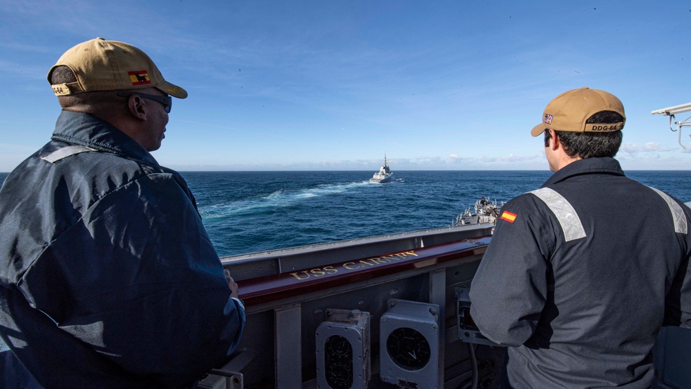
[request] Camera-to-point at [121, 202] range? A rough figure will do.
[reply] 64 centimeters
[request] Estimate, in the real 3D scene, the distance from the black sunglasses near [154, 97] to the tan baseball cap near [111, 70]. A rough figure will do.
[reply] 9 centimeters
[request] Please tell me the depth of the point at [181, 313] as seen from the camera. A rough figure will do.
[reply] 65 centimeters
